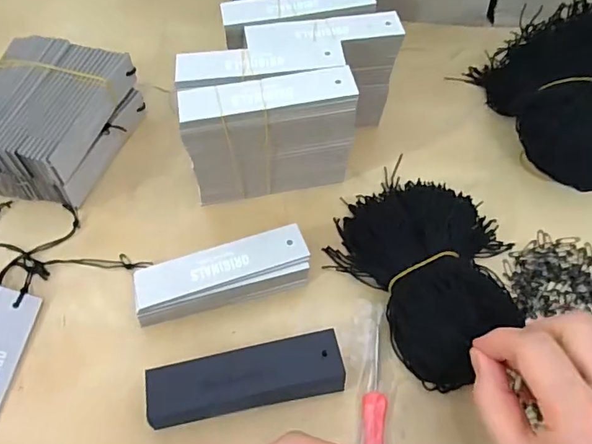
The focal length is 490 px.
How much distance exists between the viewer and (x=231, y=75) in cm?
35.8

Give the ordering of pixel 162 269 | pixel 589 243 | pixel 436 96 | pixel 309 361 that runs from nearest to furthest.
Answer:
pixel 309 361 → pixel 162 269 → pixel 589 243 → pixel 436 96

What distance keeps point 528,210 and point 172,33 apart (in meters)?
0.432

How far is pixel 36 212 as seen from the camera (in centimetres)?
43.8

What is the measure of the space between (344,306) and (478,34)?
0.356 metres

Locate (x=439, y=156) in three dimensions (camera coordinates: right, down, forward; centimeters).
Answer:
(13.1, -6.0, 44.8)

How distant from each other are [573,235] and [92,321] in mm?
385

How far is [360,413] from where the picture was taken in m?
0.321

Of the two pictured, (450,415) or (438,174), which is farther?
(438,174)

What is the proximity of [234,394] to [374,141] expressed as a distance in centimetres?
27.0

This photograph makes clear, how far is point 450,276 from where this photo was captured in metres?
0.332

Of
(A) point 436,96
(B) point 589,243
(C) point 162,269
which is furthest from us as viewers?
(A) point 436,96

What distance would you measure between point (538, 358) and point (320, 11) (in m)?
0.310

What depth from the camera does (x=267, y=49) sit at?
1.229 ft

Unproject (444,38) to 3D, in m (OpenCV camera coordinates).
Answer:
(0.163, -0.202, 0.539)

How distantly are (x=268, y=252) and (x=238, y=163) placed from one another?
0.248ft

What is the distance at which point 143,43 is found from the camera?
55.9cm

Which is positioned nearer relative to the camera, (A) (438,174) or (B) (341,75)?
(B) (341,75)

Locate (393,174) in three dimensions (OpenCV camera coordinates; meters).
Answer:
(0.087, -0.042, 0.439)

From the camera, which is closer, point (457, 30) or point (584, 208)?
point (584, 208)

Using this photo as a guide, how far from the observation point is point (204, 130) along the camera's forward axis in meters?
0.345

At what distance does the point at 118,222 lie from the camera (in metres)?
0.416

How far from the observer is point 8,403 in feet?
1.083
